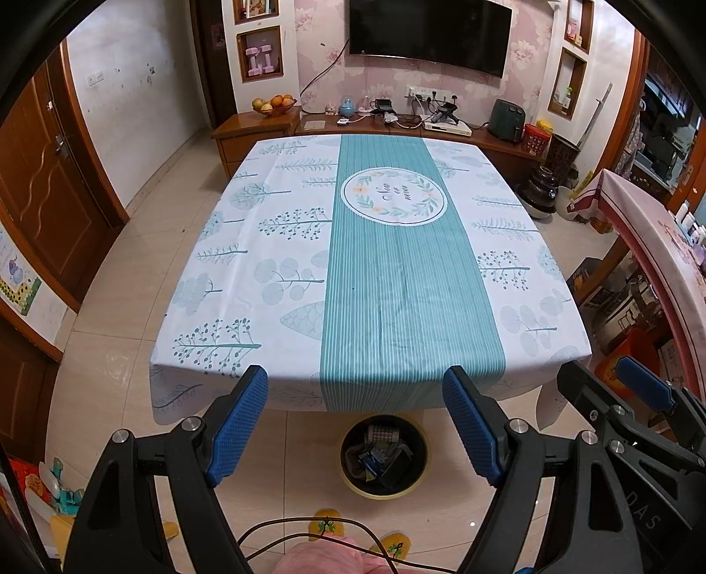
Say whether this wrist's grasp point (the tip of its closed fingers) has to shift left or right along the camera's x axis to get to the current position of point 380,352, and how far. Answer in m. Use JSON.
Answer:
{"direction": "right", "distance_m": 0.033}

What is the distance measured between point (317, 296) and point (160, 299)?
122.5cm

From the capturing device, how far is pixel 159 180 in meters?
1.873

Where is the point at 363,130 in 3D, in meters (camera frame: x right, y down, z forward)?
(0.069, -0.997, 1.393)

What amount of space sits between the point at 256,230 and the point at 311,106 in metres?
1.695

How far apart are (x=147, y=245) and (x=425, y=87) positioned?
2.166 m

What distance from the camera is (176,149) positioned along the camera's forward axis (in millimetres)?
2088

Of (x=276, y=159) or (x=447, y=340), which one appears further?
(x=276, y=159)

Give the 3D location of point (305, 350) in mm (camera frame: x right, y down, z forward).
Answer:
(-54, 60, 310)

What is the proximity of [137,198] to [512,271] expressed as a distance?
2.549 metres

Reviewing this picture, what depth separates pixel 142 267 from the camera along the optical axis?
127.1 cm

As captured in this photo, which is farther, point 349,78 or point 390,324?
point 349,78

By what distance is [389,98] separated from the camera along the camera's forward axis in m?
1.519

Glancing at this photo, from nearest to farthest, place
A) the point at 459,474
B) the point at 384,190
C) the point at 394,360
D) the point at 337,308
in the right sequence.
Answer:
the point at 394,360
the point at 337,308
the point at 384,190
the point at 459,474

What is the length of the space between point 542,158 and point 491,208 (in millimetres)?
1675

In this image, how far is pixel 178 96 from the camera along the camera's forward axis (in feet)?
5.899

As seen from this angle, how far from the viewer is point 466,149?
64.1 centimetres

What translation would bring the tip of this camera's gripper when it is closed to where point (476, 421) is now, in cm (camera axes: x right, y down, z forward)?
(4.2, 0.7, -5.2)

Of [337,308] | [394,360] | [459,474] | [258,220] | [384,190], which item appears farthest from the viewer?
[459,474]

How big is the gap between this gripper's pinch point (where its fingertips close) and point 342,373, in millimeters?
171

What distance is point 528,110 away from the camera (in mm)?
1416

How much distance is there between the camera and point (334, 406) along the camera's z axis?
0.368 metres

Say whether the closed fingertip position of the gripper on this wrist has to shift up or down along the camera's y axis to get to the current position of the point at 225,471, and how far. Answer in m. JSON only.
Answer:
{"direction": "down", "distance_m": 0.021}

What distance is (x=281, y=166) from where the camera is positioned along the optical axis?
554 mm

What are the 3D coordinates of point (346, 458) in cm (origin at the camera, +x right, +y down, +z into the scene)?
(-1.6, 44.6, 67.1)

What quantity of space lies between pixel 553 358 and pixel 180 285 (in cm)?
56.1
